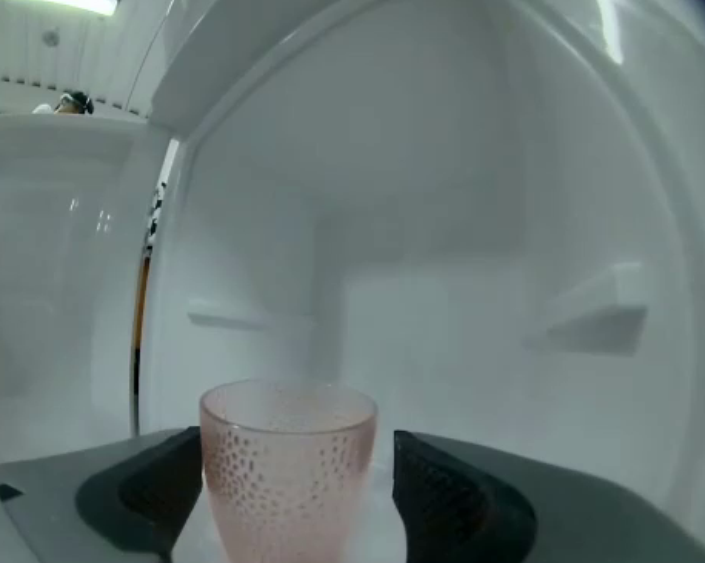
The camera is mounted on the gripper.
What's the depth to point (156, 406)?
0.117 metres
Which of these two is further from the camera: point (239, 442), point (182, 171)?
point (182, 171)
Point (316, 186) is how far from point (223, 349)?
0.181 metres
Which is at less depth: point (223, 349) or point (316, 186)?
point (223, 349)
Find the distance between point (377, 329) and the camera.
0.210 metres
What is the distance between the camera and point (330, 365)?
0.224 metres
